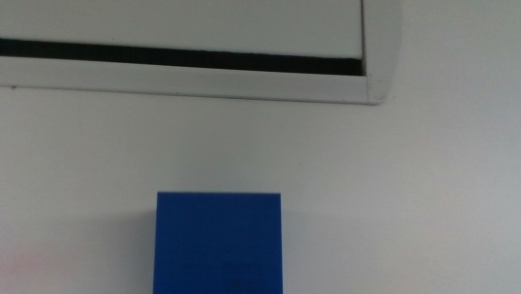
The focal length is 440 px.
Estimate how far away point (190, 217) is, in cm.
18.3
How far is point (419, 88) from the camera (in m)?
0.26
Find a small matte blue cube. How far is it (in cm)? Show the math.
Position in the image: (218, 247)
Edge pixels: (155, 258), (281, 258)
Size in pixels = 281 − 155 = 126 px
Real size ≈ 5.2 cm
Depth = focal length × real size / size in pixels = 440 × 5.2 / 126 = 18.2 cm
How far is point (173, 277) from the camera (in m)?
0.18
